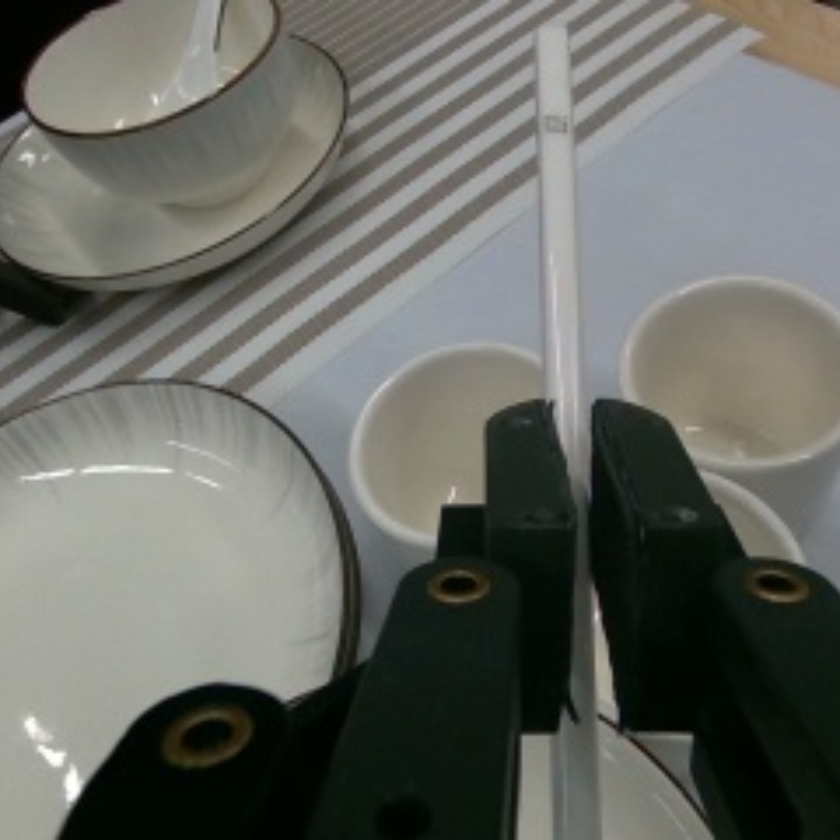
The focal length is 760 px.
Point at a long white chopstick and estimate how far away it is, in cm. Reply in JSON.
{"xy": [575, 747], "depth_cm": 8.7}
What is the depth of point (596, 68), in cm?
39.1
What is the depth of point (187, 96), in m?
0.36
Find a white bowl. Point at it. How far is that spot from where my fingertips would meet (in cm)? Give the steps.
Where the fingertips would meet: at (568, 464), depth ≈ 11.2 cm
White bowl: at (173, 148), depth ≈ 30.4 cm
Forward = object depth - fingertip depth = 30.4 - 11.2 = 19.2 cm
Right of the fingertips ≈ -14.3 cm
Down from the fingertips ≈ -11.5 cm
Distance = √(forward² + right² + down²) = √(19.2² + (-14.3)² + (-11.5)²) = 26.6 cm
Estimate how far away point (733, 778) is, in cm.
6.9
